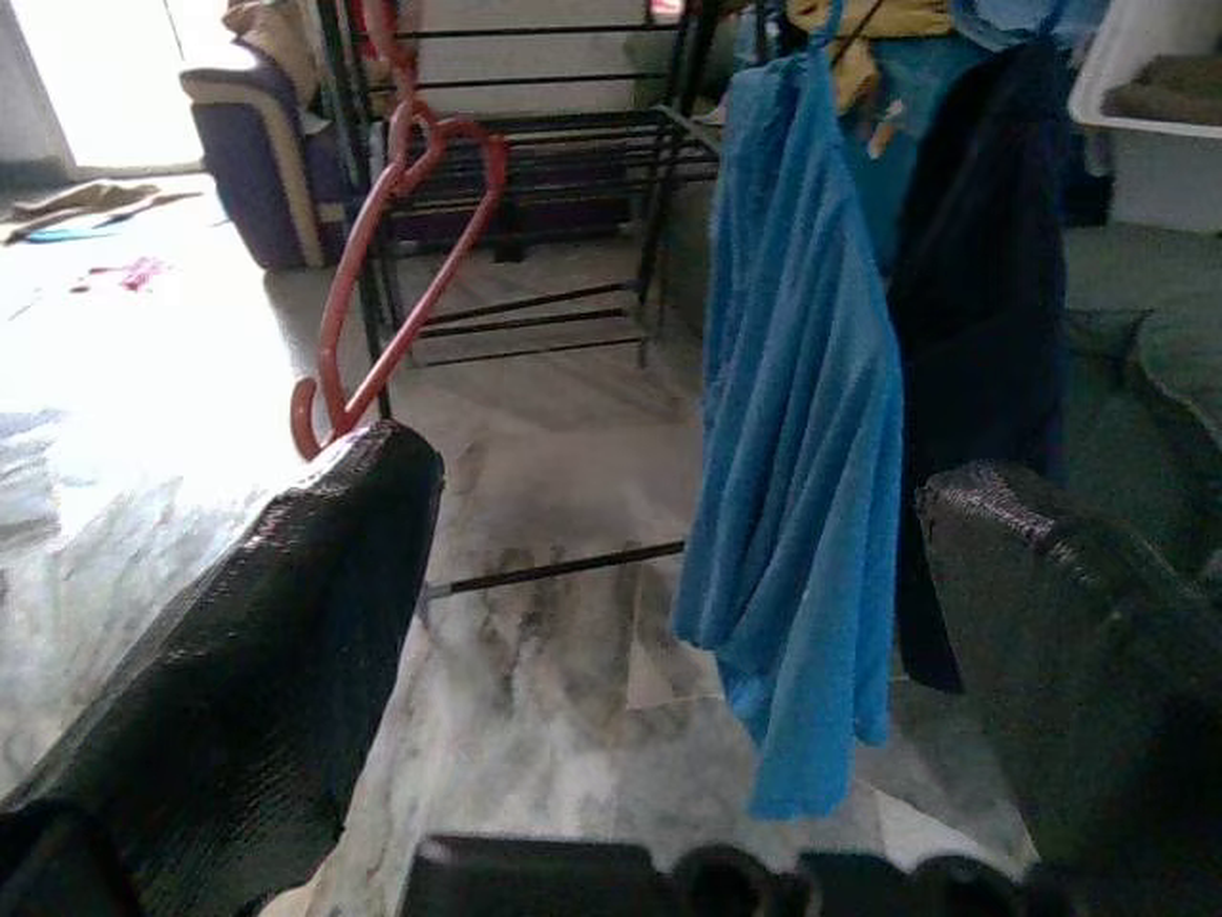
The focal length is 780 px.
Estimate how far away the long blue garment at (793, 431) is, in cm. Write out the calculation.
True span ≈ 50.2 cm
Edges: (774, 817), (812, 52)
Apparent span = √((812 − 774)² + (817 − 52)²) = 766 px
Distance = focal length × true span ÷ apparent span = 780 × 50.2 ÷ 766 = 51.1 cm
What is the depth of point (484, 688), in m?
0.940
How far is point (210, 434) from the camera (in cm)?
134.8
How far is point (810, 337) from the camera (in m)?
0.468
